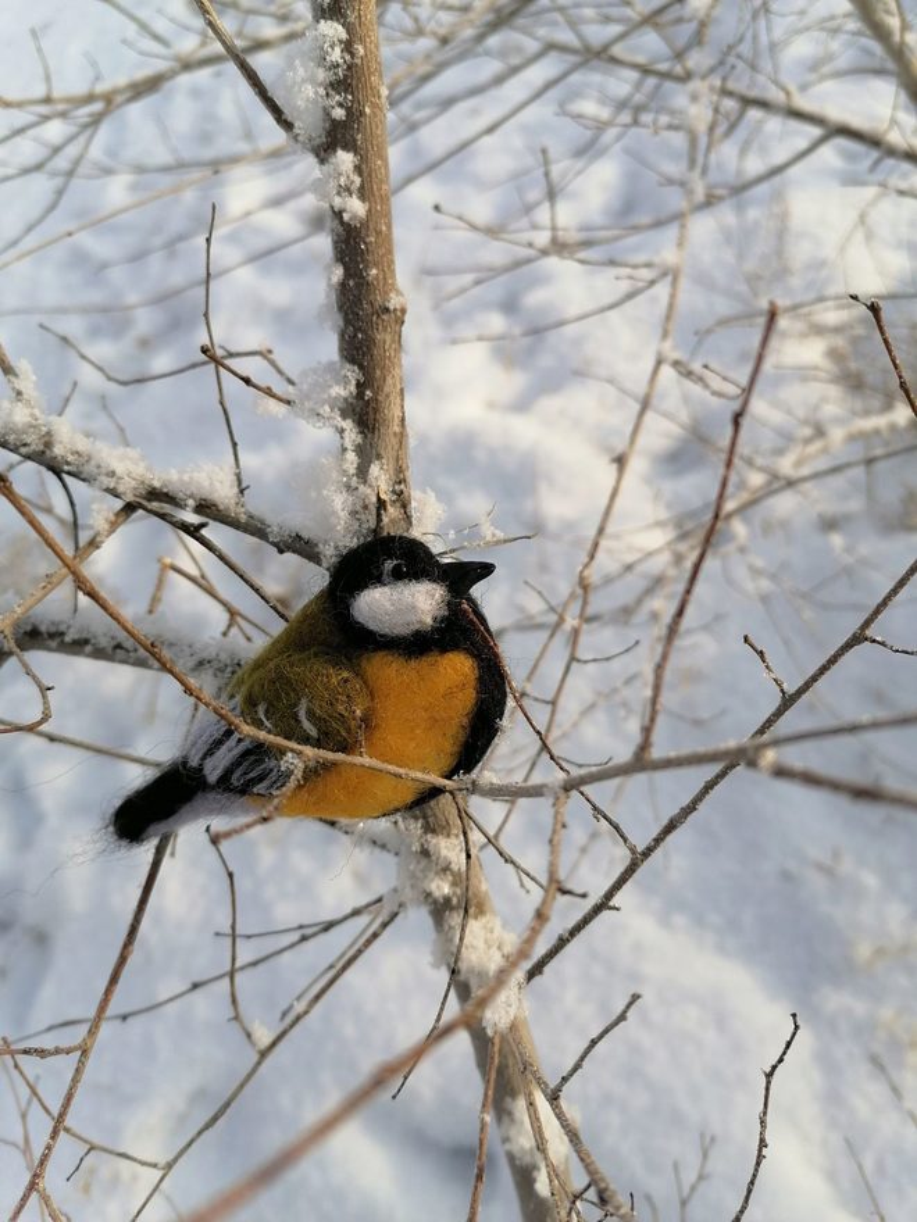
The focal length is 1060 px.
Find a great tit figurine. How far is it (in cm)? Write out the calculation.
Pixel: (349, 699)
Edges: (127, 840), (491, 571)
Apparent size = sqrt((491 - 127)^2 + (840 - 571)^2) = 453 px
Physical size: about 12.0 cm
Depth = focal length * physical size / apparent size = 1060 * 12.0 / 453 = 28.1 cm
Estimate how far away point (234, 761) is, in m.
0.287
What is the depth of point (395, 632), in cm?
27.9
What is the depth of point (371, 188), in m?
0.293
